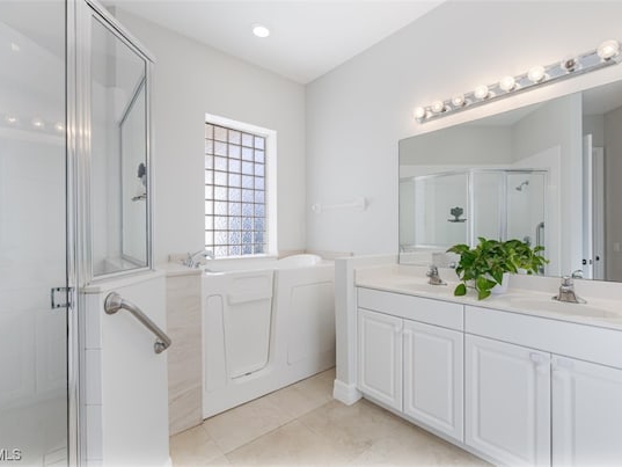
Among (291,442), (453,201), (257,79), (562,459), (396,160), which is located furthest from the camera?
(257,79)

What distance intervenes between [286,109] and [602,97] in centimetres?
247

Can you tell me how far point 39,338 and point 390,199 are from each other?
2257 mm

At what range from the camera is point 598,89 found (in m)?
1.48

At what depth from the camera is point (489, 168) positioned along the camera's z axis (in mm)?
1894

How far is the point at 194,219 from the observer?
254cm

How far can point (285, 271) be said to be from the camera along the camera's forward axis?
2230 millimetres

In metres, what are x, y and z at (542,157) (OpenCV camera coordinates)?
(1.28, -0.42, 1.68)

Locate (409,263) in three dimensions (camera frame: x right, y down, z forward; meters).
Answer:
(0.73, 0.22, 2.27)

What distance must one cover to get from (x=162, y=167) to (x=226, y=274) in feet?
3.42

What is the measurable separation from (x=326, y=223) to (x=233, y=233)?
0.92 metres

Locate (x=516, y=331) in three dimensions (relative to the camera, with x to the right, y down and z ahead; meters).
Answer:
(0.88, 0.42, 1.31)

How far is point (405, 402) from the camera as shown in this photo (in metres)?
1.70

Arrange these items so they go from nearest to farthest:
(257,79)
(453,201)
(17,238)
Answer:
1. (17,238)
2. (453,201)
3. (257,79)

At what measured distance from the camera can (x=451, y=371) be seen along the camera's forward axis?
4.95 ft

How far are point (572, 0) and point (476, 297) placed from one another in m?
1.60

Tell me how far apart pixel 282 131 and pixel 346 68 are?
0.85 metres

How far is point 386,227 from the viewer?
8.22 ft

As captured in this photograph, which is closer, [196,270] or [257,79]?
[196,270]

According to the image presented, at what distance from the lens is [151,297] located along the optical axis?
145 centimetres

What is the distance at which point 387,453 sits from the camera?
1.55m

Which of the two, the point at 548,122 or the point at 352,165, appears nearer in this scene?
the point at 548,122
